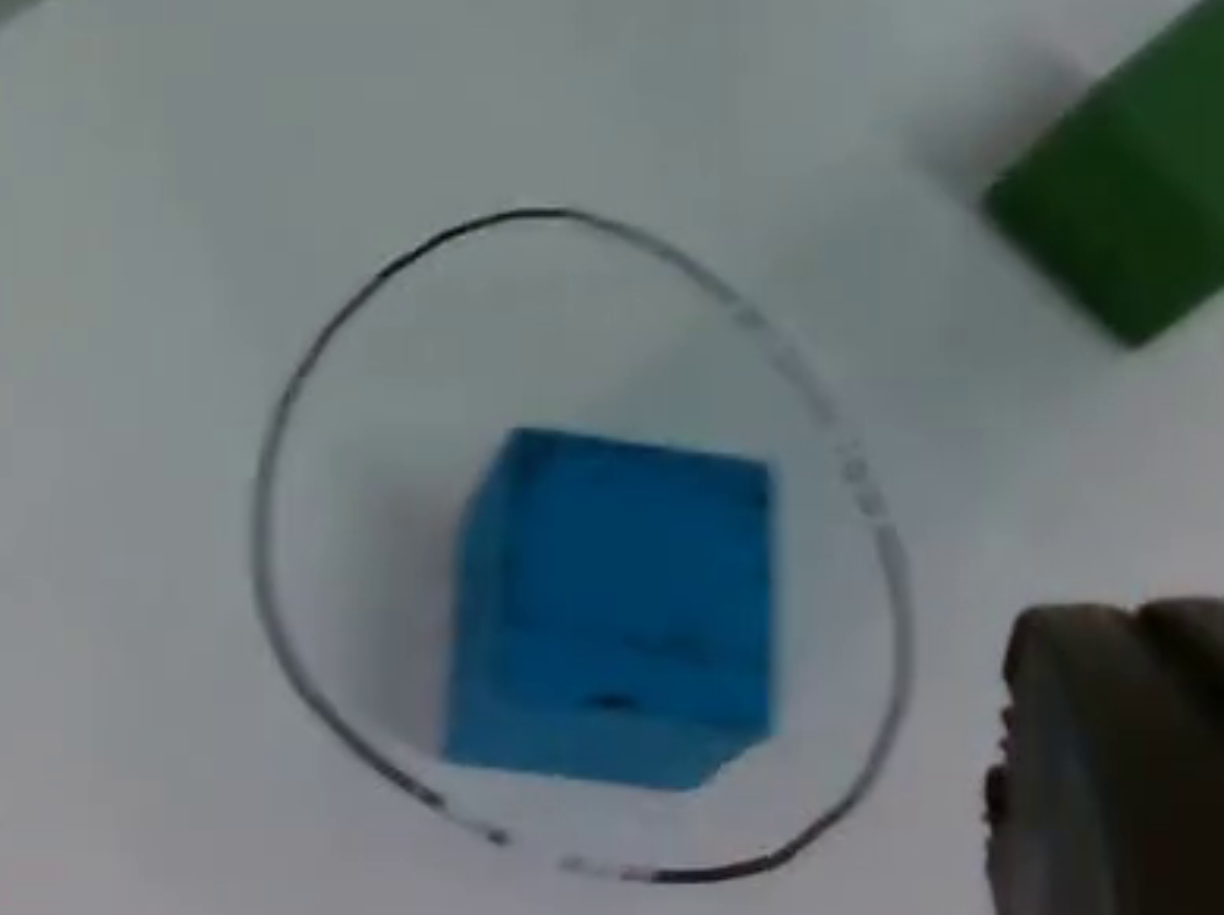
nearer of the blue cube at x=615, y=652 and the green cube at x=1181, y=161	the blue cube
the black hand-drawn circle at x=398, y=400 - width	14.0 cm
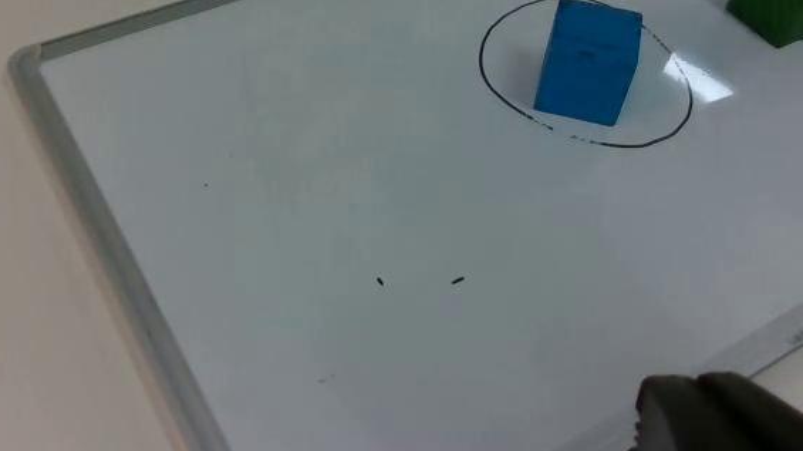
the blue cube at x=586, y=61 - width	5.0 cm
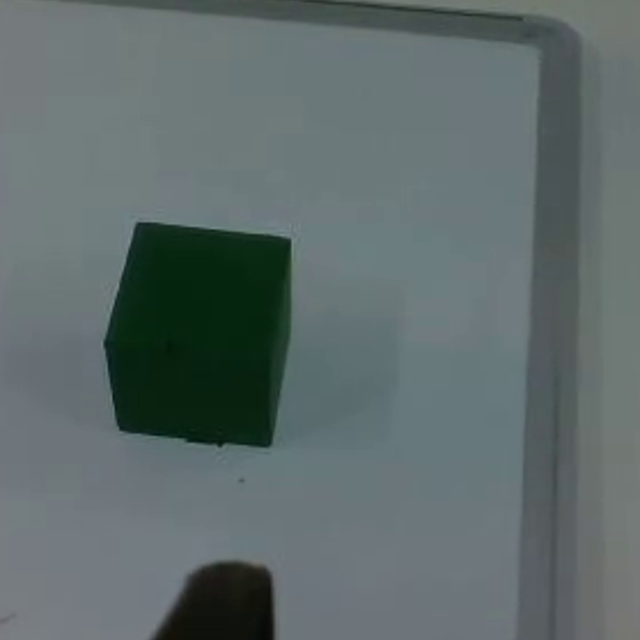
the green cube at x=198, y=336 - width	5.4 cm
